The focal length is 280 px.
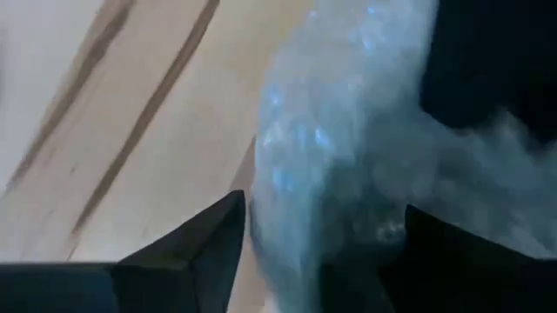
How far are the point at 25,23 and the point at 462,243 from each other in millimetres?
172

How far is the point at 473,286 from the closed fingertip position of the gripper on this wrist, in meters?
0.062

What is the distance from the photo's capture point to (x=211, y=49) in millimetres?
129

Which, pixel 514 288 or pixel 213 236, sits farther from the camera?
pixel 213 236

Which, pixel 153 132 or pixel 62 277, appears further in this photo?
pixel 153 132

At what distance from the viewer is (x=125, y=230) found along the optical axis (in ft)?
0.411

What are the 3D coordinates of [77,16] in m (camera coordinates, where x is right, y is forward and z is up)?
(-0.085, 0.118, 0.060)

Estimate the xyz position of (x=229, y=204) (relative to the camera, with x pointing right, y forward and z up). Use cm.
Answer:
(-1.5, 8.9, -1.5)

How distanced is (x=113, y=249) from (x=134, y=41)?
3.66 inches

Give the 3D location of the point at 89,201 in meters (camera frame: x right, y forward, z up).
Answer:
(-0.084, 0.124, -0.019)

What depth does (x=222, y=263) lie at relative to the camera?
0.251ft

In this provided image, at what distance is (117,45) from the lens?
123mm

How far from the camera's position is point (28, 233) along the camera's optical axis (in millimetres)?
120

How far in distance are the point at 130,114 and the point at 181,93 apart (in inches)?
0.96

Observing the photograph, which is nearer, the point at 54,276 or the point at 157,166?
the point at 54,276

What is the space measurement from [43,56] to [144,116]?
45mm

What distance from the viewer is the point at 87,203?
0.124 metres

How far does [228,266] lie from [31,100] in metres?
0.110

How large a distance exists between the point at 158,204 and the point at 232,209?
0.056 m

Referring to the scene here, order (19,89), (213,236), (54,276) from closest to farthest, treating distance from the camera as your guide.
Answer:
(54,276) < (213,236) < (19,89)

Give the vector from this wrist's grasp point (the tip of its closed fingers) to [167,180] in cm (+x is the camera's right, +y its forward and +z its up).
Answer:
(-6.1, 1.8, 0.8)

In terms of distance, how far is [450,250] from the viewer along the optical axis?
63mm

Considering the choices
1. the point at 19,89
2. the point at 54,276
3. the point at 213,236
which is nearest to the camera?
the point at 54,276

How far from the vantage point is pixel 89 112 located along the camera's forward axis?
12.3cm

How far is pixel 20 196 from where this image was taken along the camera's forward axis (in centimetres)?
12.0

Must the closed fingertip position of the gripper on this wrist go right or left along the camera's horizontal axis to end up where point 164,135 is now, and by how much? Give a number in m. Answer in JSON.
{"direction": "left", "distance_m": 0.063}
